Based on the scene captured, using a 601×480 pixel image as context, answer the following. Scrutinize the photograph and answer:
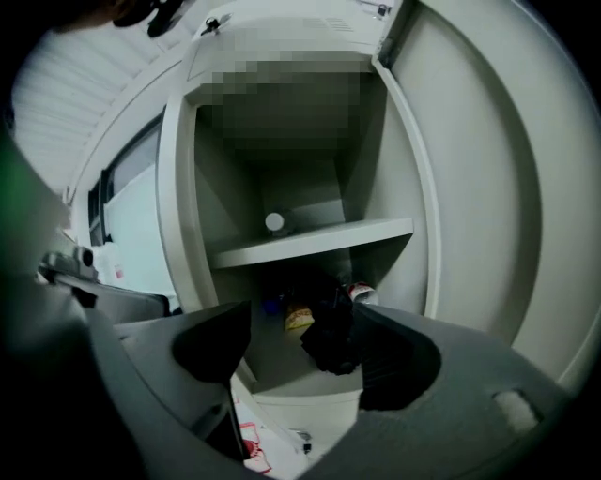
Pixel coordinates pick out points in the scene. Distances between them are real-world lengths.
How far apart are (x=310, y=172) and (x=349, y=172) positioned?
0.169 meters

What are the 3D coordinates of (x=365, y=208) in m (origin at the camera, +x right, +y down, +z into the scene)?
(0.143, -0.064, 0.297)

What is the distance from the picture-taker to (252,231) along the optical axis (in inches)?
14.02

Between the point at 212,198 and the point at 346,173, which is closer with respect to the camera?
the point at 212,198

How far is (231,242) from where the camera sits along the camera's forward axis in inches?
9.74

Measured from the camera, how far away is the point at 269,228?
241mm

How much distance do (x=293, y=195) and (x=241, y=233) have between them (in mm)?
260

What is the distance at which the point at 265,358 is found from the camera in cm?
20.3

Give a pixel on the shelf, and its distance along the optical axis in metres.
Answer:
(310,238), 0.160 metres

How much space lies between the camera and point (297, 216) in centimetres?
49.7

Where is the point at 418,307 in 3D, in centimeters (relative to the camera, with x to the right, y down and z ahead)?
(16.1, 9.7, 15.1)

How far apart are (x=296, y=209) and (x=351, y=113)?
332mm

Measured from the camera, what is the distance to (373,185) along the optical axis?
9.47 inches

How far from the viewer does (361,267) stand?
0.384 metres

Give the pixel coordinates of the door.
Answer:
(488, 187)

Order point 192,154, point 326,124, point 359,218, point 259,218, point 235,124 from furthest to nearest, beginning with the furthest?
point 259,218 > point 359,218 > point 326,124 > point 235,124 > point 192,154

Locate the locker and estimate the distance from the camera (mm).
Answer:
(372, 140), 199 mm

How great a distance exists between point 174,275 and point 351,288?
322 mm

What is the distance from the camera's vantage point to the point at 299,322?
10.94 inches

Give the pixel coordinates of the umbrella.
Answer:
(331, 339)

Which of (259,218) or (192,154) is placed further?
(259,218)
